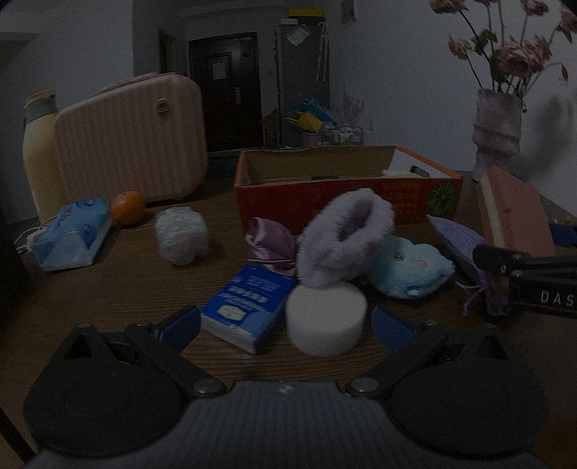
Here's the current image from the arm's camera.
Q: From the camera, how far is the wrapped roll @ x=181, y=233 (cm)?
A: 27.6
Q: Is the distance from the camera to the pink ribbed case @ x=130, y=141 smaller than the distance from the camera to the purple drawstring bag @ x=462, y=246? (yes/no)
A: No.
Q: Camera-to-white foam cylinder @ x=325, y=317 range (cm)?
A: 18.3
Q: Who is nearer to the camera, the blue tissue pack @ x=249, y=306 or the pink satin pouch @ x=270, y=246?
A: blue tissue pack
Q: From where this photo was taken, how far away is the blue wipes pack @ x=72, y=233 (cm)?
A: 27.4
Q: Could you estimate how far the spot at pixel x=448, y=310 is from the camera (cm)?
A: 21.7
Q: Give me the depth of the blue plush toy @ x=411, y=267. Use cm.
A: 21.9
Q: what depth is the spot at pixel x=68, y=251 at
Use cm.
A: 28.1
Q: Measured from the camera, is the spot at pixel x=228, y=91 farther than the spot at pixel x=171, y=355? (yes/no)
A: Yes.
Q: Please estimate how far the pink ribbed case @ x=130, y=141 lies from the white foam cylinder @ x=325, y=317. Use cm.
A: 43.4
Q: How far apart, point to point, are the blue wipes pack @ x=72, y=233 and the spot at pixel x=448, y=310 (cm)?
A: 44.6
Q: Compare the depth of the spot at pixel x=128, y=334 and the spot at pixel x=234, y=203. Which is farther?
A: spot at pixel x=234, y=203
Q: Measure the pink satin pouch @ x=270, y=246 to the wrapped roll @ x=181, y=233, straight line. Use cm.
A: 10.3
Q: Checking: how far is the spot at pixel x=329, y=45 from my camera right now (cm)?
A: 231.6
